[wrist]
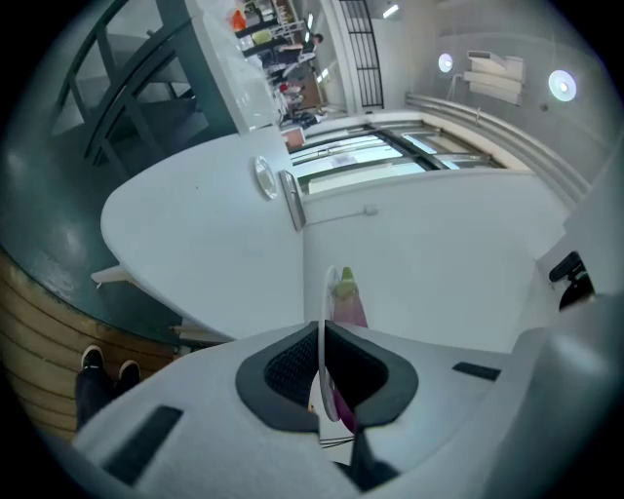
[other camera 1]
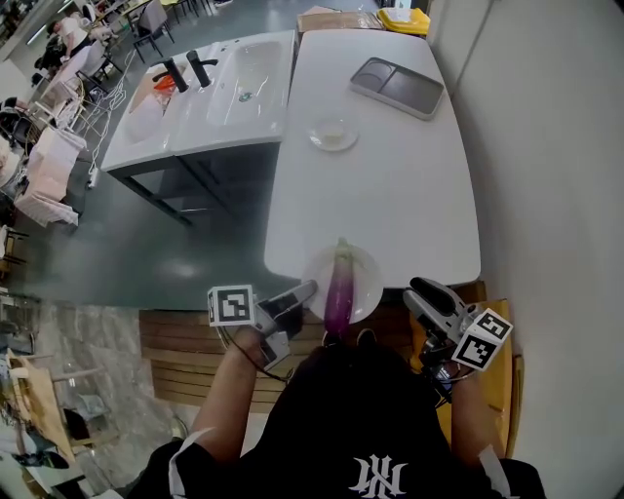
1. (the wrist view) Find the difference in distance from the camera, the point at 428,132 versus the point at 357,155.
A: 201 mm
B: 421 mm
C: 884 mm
B: 421 mm
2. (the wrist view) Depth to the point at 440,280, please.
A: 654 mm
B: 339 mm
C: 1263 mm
A: 654 mm
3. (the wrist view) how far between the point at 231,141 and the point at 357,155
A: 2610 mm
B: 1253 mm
A: 2610 mm
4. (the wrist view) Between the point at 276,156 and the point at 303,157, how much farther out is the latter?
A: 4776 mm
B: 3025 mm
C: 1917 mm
C: 1917 mm
